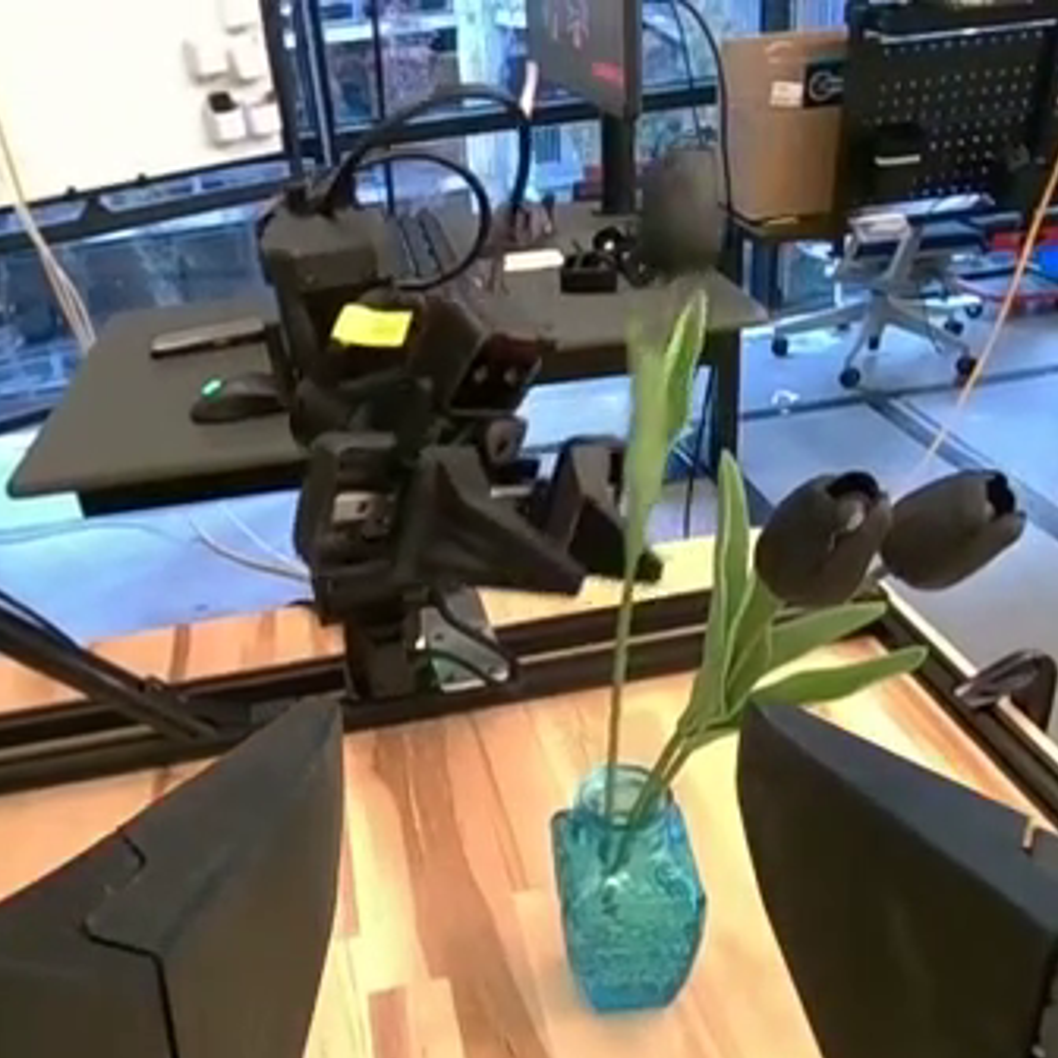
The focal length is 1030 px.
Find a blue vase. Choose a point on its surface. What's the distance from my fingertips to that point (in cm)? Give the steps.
Where the fingertips would meet: at (560, 743), depth ≈ 10.9 cm
Blue vase: at (634, 902), depth ≈ 47.0 cm
Ahead = object depth - fingertip depth = 47.0 - 10.9 = 36.1 cm
Right of the fingertips ≈ 6.9 cm
Down from the fingertips ≈ 13.5 cm
Straight-line distance = √(ahead² + right² + down²) = √(36.1² + 6.9² + 13.5²) = 39.2 cm
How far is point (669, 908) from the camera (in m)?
0.472
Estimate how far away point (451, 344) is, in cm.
44.5
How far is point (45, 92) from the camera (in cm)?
263.2
